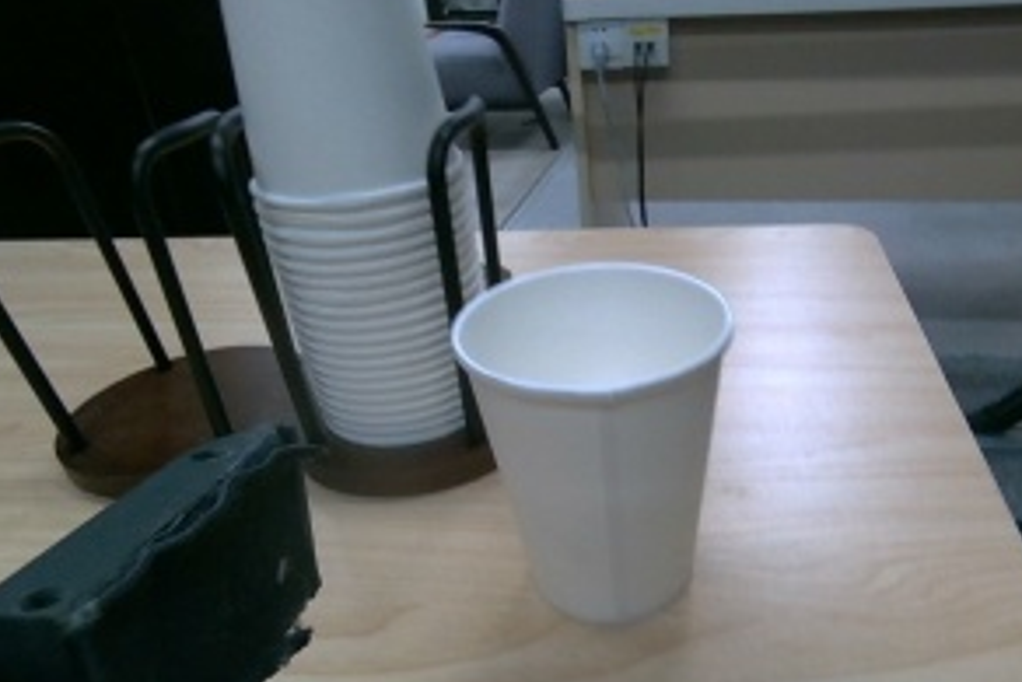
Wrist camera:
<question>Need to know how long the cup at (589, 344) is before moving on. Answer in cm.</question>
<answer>10.7 cm</answer>
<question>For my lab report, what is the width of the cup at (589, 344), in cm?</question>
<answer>6.1 cm</answer>
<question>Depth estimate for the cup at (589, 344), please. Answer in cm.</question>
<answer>24.5 cm</answer>
